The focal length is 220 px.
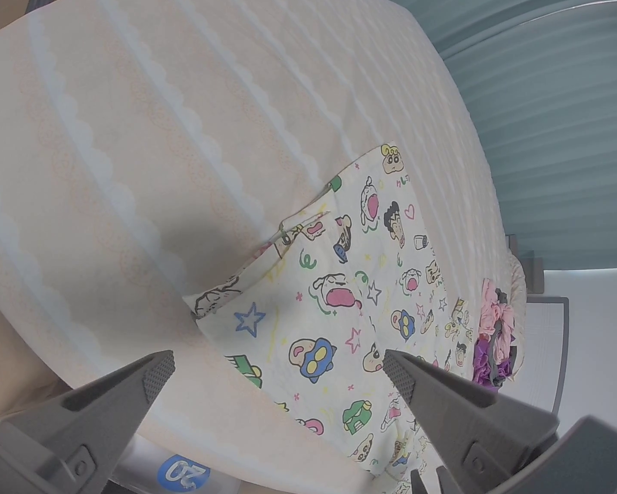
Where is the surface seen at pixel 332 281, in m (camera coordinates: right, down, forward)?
(0.023, 0.032, 0.210)

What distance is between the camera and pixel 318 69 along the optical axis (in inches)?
9.71

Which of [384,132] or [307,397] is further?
[384,132]

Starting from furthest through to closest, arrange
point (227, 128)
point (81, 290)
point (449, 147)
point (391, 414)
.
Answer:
point (449, 147), point (391, 414), point (227, 128), point (81, 290)

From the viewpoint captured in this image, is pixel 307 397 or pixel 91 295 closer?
pixel 91 295

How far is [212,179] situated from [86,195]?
90 millimetres

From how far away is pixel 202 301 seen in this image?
0.433ft

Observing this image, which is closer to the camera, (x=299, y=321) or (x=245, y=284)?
(x=245, y=284)

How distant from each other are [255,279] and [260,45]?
0.26m

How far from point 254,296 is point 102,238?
11.0 cm

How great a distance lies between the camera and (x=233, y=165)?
168 mm

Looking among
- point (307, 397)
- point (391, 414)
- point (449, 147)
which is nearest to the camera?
point (307, 397)

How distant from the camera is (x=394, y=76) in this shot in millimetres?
387

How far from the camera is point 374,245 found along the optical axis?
0.27 meters

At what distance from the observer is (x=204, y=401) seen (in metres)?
0.13

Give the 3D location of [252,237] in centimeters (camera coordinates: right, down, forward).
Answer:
(-4.4, -0.8, 17.4)

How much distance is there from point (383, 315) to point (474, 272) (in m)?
0.49

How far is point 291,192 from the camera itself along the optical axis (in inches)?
7.96

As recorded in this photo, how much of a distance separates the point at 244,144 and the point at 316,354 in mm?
196

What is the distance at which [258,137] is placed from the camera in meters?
0.19

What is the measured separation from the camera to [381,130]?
31.5 cm

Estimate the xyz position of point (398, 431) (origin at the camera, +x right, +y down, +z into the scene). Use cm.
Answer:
(15.2, 28.8, 28.4)

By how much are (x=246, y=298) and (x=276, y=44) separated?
11.30 inches
